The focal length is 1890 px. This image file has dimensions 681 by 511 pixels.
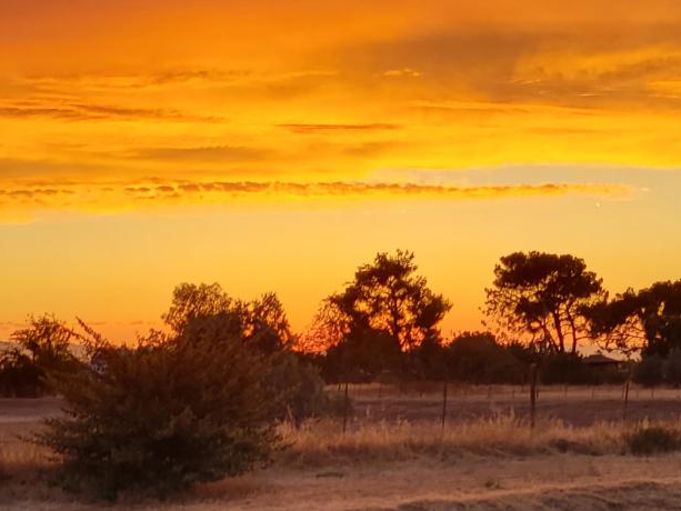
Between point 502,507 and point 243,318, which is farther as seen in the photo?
point 243,318

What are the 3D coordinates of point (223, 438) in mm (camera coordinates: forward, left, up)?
(26129, 1608, -2521)

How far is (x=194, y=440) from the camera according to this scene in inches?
1015

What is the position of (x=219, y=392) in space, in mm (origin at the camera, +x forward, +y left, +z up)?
(26426, 1689, -1915)

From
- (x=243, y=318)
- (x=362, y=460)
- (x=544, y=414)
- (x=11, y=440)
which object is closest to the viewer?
(x=362, y=460)

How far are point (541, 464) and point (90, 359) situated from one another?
8.52 meters

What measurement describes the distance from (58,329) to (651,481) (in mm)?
24070

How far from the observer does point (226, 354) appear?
88.0ft

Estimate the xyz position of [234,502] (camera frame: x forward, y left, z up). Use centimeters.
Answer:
(2555, 142, -333)

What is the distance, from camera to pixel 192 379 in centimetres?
2624

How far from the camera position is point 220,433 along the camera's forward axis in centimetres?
2604

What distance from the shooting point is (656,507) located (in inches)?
965

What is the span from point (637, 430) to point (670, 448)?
1264 millimetres

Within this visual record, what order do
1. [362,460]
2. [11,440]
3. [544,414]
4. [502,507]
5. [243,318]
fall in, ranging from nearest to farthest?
[502,507], [362,460], [11,440], [544,414], [243,318]

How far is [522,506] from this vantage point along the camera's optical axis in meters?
23.8

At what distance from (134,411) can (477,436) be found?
10944mm

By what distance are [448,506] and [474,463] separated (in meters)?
9.19

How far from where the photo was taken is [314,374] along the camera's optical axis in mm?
54283

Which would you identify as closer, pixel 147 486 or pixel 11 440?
pixel 147 486

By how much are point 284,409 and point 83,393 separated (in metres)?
19.2

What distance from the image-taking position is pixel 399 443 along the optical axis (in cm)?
3365

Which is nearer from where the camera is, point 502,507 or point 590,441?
point 502,507

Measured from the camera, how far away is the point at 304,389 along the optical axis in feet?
170
